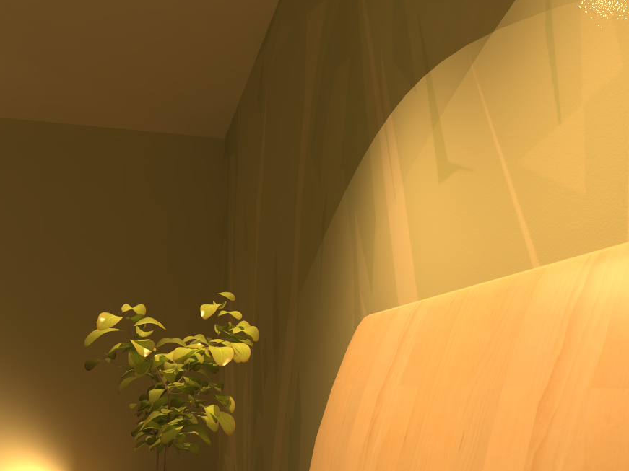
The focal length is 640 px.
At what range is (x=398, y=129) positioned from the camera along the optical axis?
144 centimetres

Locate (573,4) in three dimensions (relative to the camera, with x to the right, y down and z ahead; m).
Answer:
(0.35, -0.31, 0.88)

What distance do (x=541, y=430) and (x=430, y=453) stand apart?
0.76ft

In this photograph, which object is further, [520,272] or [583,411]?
[520,272]

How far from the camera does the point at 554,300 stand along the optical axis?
74cm

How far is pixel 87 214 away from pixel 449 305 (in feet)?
11.4

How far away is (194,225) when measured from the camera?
4234 millimetres

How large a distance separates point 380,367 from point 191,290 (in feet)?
10.2

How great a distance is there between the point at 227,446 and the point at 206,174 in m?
1.80

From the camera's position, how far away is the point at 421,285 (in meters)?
1.28

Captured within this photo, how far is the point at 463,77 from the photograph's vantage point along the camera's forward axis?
1166 mm

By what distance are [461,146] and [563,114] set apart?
280 millimetres

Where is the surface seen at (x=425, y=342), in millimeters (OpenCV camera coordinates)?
(177, 170, 1021)

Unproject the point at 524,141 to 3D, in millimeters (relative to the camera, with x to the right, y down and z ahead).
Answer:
(314, -141, 972)

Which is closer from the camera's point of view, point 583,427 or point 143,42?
point 583,427

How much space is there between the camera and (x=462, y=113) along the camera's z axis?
1163 mm

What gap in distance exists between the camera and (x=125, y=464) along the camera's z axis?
3.80 metres

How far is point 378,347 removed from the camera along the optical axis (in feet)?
3.98

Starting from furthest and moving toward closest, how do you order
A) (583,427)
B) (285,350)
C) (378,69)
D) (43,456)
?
1. (43,456)
2. (285,350)
3. (378,69)
4. (583,427)

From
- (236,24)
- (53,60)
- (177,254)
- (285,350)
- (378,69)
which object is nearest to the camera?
(378,69)

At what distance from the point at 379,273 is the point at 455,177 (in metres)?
0.39

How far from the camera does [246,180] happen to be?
343 cm

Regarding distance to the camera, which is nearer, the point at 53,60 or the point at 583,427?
the point at 583,427
